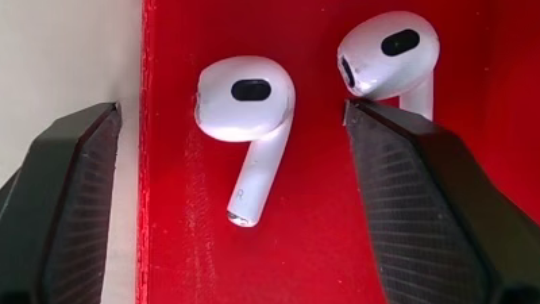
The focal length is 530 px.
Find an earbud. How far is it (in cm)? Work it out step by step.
Position in the image: (386, 56)
Edges: (342, 40), (432, 70)
Apparent size = √((432 - 342)² + (70 - 40)²) = 95 px
Physical size ≈ 1.8 cm
Depth = focal length × physical size / apparent size = 530 × 1.8 / 95 = 10.0 cm
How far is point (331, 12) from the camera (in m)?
0.114
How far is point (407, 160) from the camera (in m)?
0.077
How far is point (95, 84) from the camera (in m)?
0.112
